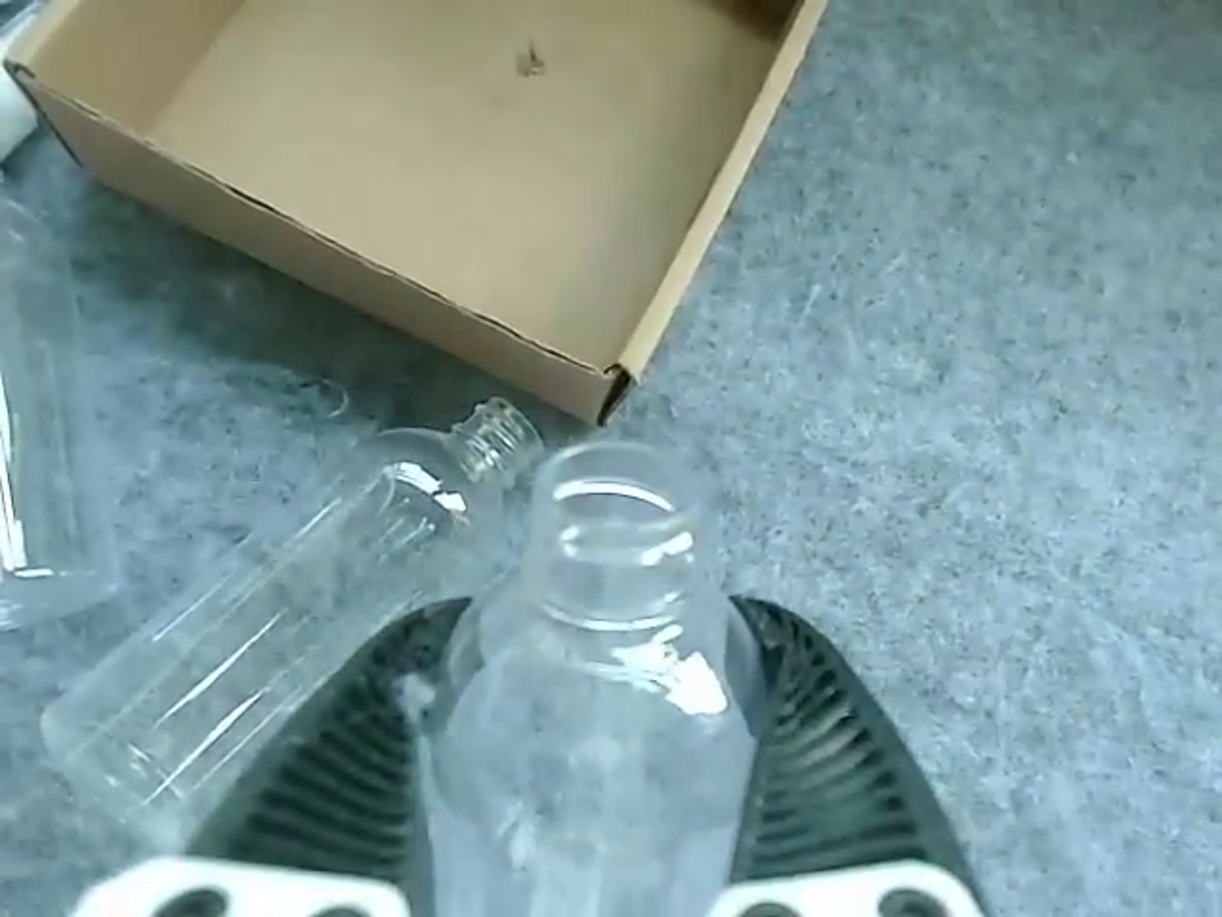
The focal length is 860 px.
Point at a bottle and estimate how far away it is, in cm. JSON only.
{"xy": [155, 734], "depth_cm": 19.0}
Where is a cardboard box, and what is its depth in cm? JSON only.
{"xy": [506, 176], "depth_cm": 23.8}
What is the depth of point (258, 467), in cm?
20.9
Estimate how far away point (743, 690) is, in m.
0.10
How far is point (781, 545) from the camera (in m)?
0.23
